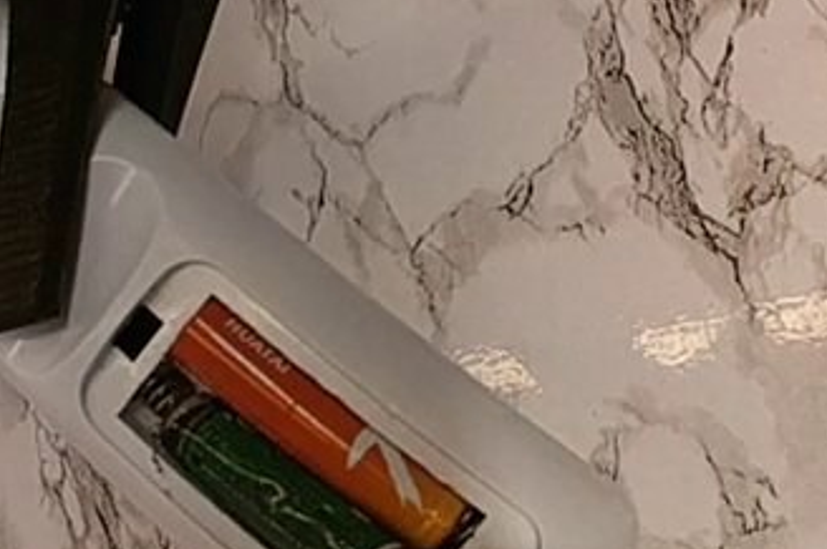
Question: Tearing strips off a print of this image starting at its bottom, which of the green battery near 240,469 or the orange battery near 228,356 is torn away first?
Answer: The green battery

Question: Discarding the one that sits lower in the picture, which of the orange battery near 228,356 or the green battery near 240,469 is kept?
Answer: The orange battery

